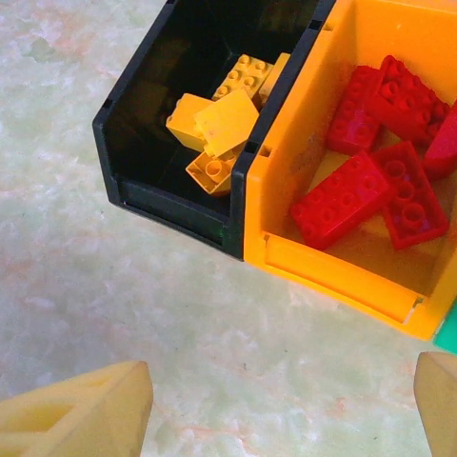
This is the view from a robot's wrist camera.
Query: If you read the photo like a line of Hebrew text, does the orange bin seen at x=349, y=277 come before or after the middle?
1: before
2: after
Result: 1
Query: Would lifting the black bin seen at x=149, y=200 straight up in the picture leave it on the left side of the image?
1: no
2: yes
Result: 2
